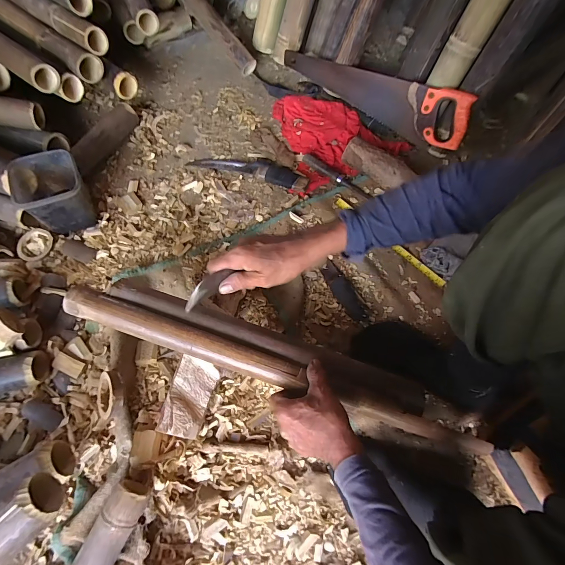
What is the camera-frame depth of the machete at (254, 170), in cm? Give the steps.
Edges: (189, 161), (305, 189)
Real span parallel to the image plane ~ 28.8 cm
Span in pixels = sqrt((305 - 189)**2 + (189 - 161)**2) = 119 px
Focal length ~ 310 px
Depth = focal length * real span / span in pixels = 310 * 28.8 / 119 = 75.0 cm
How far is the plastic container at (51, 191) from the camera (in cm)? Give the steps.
Edges: (38, 152), (66, 234)
Real span parallel to the image plane ~ 17.5 cm
Span in pixels = sqrt((66 - 38)**2 + (234 - 152)**2) = 87 px
Depth = focal length * real span / span in pixels = 310 * 17.5 / 87 = 62.4 cm
